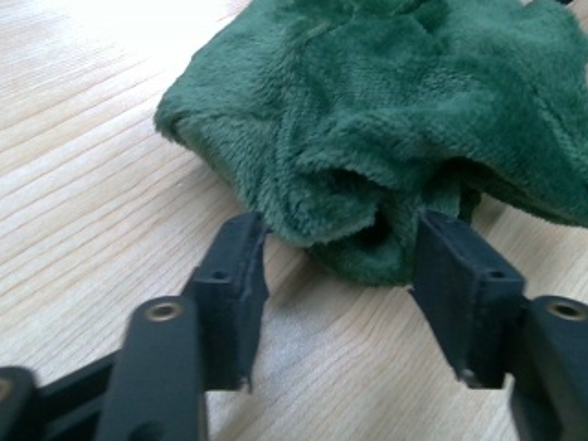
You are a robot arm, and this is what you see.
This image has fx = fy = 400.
i need the depth for the surface at <125, 155>
Reply in plain English.

It's 15.7 centimeters away.

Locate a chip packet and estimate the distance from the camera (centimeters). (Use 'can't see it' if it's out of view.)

can't see it

Find the green cloth. Give the pixel, then the depth in centimeters. (Use 'can't see it' if it's out of view.)

<397, 118>, 9.2 centimeters

For this image, determine the depth of the surface at <454, 340>. Reply in plain English.

Roughly 7.6 centimeters.

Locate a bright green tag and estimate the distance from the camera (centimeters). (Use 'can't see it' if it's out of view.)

can't see it

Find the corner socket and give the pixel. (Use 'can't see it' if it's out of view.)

can't see it

